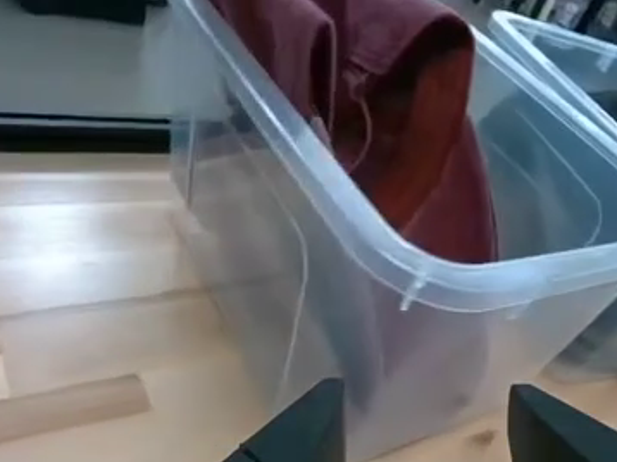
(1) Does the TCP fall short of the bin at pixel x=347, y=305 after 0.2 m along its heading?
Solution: no
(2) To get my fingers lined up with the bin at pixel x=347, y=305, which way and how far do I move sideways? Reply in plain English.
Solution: In the left-right direction, the bin at pixel x=347, y=305 is displaced from the claw by 24 mm left.
